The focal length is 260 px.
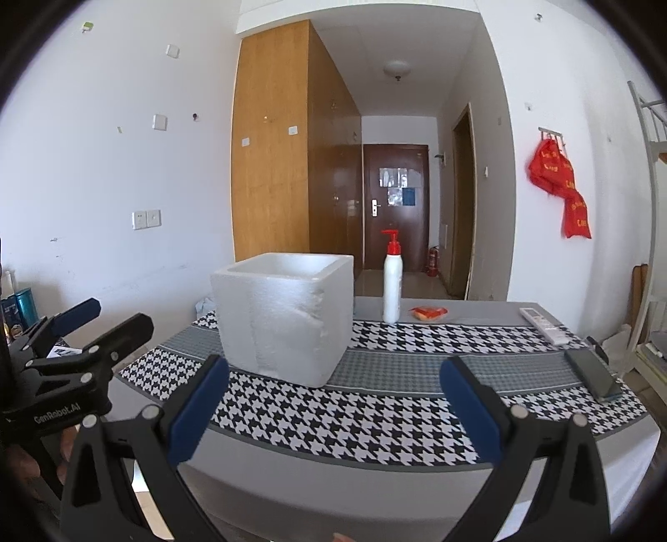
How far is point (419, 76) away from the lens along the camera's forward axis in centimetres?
200.7

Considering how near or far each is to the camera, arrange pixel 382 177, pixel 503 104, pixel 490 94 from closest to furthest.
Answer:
pixel 503 104 → pixel 490 94 → pixel 382 177

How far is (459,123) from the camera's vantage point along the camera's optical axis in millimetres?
2029

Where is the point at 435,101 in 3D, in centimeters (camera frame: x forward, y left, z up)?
(259.5, -137.2, 245.5)

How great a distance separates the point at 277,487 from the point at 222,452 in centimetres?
7.8

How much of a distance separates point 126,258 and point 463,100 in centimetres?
290.1

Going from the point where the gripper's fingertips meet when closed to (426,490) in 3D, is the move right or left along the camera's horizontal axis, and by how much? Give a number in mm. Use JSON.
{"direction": "right", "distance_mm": 88}

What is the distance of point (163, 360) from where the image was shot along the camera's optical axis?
38.7 centimetres

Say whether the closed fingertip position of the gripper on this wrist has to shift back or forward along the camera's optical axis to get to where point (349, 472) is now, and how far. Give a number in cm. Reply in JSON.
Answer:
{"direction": "forward", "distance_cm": 7.7}

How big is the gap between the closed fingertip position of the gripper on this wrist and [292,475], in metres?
0.178

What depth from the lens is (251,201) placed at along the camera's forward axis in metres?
1.624

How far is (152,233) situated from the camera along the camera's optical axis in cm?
102.9

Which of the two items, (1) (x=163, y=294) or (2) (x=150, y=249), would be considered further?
(1) (x=163, y=294)

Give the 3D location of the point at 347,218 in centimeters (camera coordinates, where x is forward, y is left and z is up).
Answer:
(274.7, -14.8, 71.9)

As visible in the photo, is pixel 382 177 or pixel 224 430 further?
pixel 382 177

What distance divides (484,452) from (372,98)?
3.724m

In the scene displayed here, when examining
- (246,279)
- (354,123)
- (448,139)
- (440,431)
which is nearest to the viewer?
(440,431)

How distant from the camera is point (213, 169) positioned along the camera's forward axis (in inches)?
55.55

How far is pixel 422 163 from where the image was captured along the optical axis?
3458 mm

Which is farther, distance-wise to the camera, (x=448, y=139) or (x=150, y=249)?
(x=448, y=139)

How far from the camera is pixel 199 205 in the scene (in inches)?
53.00

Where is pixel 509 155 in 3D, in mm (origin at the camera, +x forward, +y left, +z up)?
(1120, -1050, 767)

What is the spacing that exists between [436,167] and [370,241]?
160.7 cm

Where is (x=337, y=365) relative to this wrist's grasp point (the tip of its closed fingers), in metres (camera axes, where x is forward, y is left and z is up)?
(0.262, -0.004, -0.092)

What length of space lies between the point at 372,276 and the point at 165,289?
296.4 cm

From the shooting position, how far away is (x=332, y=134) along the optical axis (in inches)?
76.96

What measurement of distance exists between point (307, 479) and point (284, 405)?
12.1 centimetres
